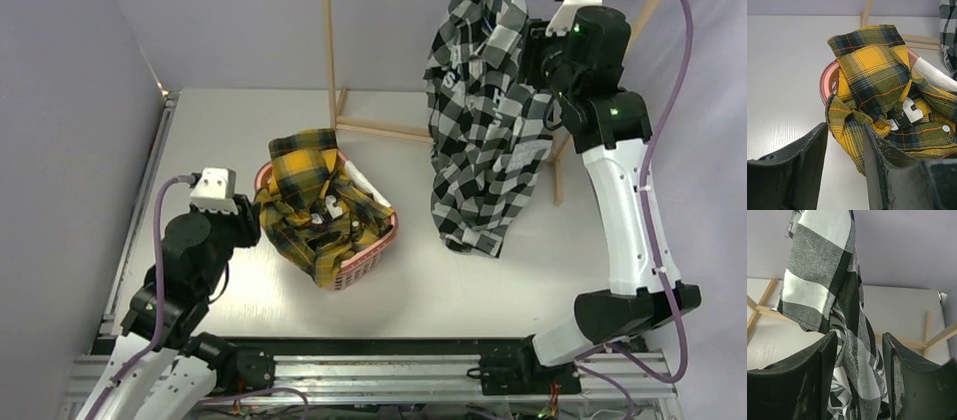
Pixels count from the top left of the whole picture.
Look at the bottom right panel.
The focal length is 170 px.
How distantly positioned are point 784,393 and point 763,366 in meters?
0.578

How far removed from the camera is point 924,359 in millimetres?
83

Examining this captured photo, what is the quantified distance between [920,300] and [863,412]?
592mm

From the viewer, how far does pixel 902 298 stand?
0.653m

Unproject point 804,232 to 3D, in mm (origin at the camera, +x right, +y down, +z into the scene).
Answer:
(-31, -54, 115)

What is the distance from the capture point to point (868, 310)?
63.3cm

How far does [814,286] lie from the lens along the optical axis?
0.131m

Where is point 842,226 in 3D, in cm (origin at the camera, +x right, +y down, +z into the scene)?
(-0.6, -6.2, 12.0)

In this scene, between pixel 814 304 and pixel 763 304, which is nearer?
pixel 814 304

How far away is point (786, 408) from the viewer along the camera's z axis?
6.3 cm

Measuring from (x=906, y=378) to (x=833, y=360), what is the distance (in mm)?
81

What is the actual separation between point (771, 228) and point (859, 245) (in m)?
0.243

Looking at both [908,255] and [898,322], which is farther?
[898,322]

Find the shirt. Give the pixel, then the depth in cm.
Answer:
(821, 266), 12.3 cm

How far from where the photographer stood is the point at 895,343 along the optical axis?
0.111 meters

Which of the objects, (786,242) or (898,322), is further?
(898,322)

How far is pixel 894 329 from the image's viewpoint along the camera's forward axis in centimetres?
60.1

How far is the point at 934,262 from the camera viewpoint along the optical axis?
0.532m
